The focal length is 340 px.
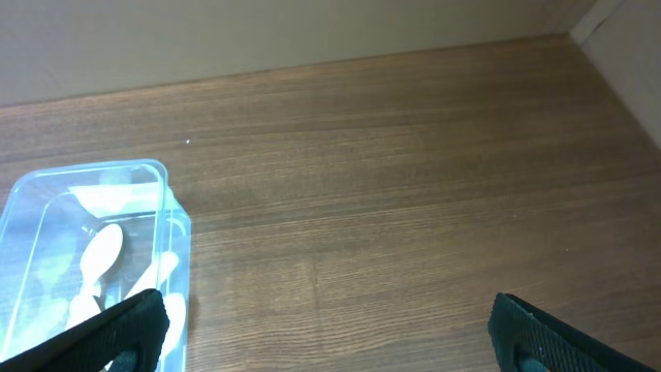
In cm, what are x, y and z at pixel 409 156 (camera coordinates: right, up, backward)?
(10.5, 3.6, -43.0)

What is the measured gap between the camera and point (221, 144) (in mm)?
430

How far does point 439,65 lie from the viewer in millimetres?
506

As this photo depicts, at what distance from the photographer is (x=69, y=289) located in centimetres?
33.5

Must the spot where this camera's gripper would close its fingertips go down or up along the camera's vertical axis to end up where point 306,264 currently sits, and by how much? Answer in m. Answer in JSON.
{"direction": "down", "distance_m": 0.051}

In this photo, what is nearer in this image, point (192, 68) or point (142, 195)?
point (142, 195)

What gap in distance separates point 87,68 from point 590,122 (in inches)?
26.85

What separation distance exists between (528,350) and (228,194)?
361 mm

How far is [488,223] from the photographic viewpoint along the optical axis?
0.39 metres

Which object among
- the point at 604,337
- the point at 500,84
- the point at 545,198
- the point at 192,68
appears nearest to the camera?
the point at 604,337

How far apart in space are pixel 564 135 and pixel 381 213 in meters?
0.28

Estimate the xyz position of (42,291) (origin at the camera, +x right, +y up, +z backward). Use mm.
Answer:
(-267, -100, -311)

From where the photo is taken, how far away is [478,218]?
0.39 meters

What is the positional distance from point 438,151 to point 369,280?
19.3 cm

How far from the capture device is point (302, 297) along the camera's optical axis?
34.7cm

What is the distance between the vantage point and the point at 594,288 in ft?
1.18

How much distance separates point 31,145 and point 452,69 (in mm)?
584

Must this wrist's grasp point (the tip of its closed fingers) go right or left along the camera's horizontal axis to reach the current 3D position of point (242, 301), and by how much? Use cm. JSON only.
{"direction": "left", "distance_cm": 8.7}

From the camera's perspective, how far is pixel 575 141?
449 millimetres

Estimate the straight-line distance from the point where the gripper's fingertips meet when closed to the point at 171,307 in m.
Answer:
0.28

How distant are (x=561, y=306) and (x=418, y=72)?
0.35m

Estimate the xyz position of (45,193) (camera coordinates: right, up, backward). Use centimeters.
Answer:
(-26.1, -0.8, -30.7)

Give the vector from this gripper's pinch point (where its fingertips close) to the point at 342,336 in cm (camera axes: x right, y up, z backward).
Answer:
(1.5, -11.5, -23.6)

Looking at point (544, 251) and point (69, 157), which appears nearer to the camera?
point (544, 251)

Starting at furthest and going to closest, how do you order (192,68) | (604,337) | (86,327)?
(192,68)
(604,337)
(86,327)

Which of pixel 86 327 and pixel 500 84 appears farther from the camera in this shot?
pixel 500 84

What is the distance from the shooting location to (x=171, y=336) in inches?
12.25
